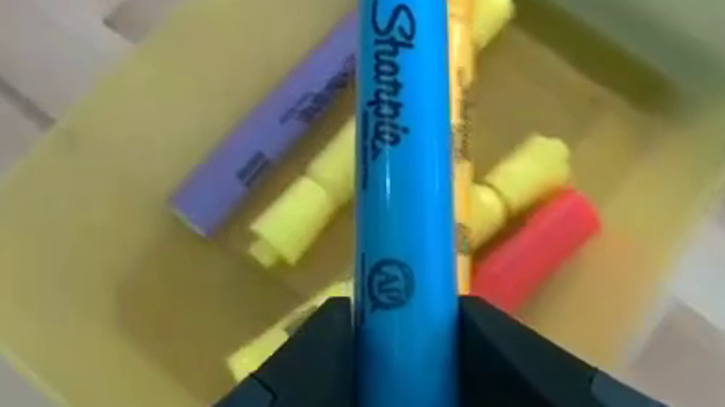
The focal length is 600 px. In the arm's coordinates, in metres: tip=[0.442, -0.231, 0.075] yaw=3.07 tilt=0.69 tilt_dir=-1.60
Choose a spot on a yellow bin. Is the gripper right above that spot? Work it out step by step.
Yellow bin: at (50, 249)
Spot straight below the gripper: (415, 327)
Offset right in the picture ~ -0.111 m
Offset up in the picture ~ 0.037 m
Picture right, in the arm's axes = (cos(yaw), sin(yaw)) = (cos(3.07), sin(3.07)) = (-0.997, 0.072)
Picture up, in the arm's axes = (-sin(yaw), cos(yaw)) = (-0.072, -0.997)
Move = offset right * picture right + offset up * picture up = -0.111 * (-0.997, 0.072) + 0.037 * (-0.072, -0.997) = (0.108, -0.045) m
Target = tip + move = (0.442, -0.231) + (0.108, -0.045) = (0.550, -0.276) m
Length of the move = sqrt(0.108**2 + (-0.045)**2) = 0.117 m
Lined up (within 0.02 m)? 0.117 >= 0.02, so no
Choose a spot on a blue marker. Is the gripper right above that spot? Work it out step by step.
Blue marker: at (407, 175)
Spot straight below the gripper: (415, 327)
Offset right in the picture ~ -0.002 m
Offset up in the picture ~ 0.022 m
Picture right, in the arm's axes = (cos(yaw), sin(yaw)) = (cos(3.07), sin(3.07)) = (-0.997, 0.072)
Picture up, in the arm's axes = (-sin(yaw), cos(yaw)) = (-0.072, -0.997)
Move = offset right * picture right + offset up * picture up = -0.002 * (-0.997, 0.072) + 0.022 * (-0.072, -0.997) = (0.000, -0.022) m
Target = tip + move = (0.442, -0.231) + (0.000, -0.022) = (0.442, -0.253) m
Length of the move = sqrt(0.000**2 + (-0.022)**2) = 0.022 m
Lined up (within 0.02 m)? 0.022 >= 0.02, so no
